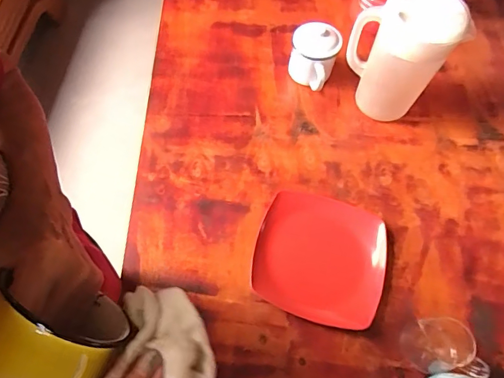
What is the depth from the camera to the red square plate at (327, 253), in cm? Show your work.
Opposite edges: (256, 242), (385, 278)
True span parallel to the image plane ≈ 22.4 cm
Span in pixels = √((385 - 256)² + (278 - 242)²) = 134 px
Focal length ≈ 420 px
Depth = focal length × true span / span in pixels = 420 × 22.4 / 134 = 70.2 cm
